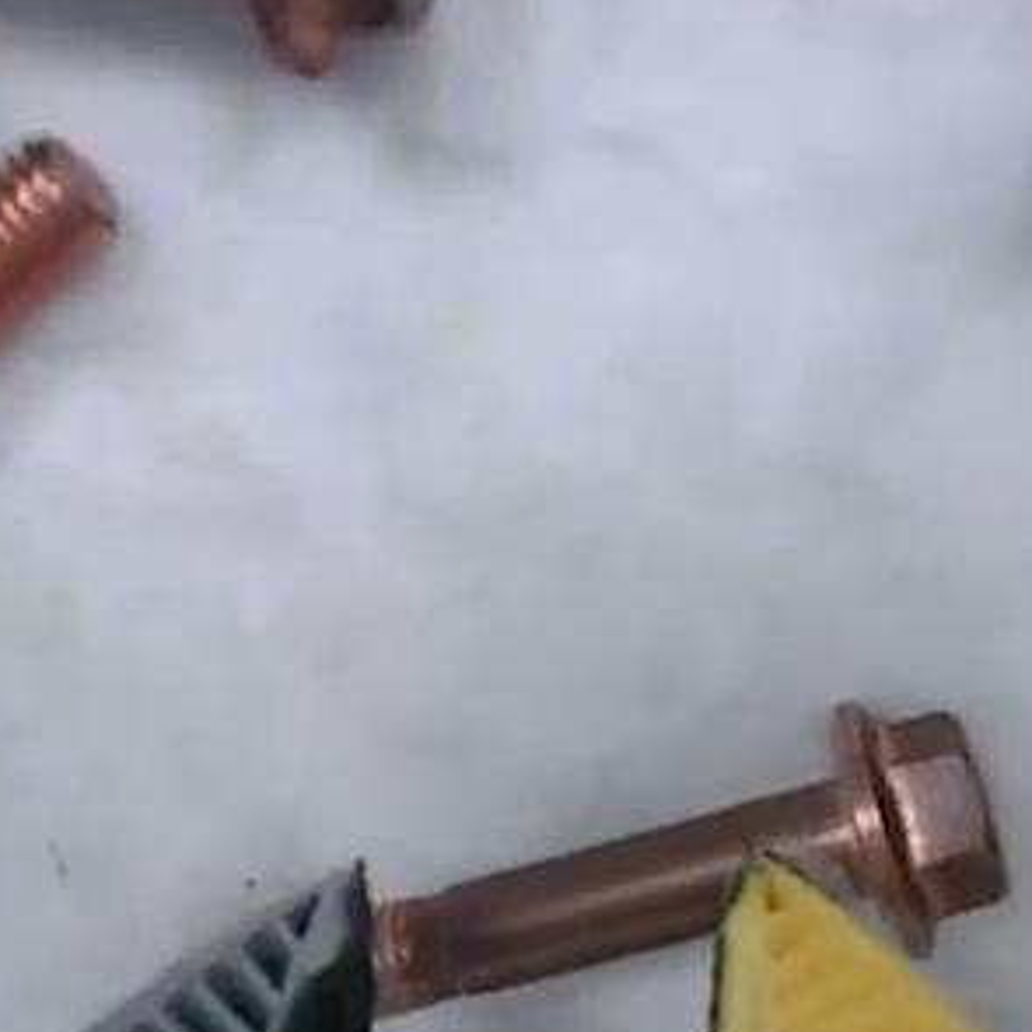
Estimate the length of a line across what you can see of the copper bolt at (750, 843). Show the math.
Physical size ≈ 4.1 cm
Edges: (471, 878), (991, 813)
Apparent size = √((991 - 471)² + (878 - 813)²) = 524 px
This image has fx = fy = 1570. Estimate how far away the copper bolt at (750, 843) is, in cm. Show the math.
Depth = focal length · physical size / apparent size = 1570 · 4.1 / 524 = 12.3 cm
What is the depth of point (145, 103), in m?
0.111
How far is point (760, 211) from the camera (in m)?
0.110
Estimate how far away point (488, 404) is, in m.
0.116
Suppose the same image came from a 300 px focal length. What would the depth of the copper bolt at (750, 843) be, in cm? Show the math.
Depth = focal length · physical size / apparent size = 300 · 4.1 / 524 = 2.3 cm
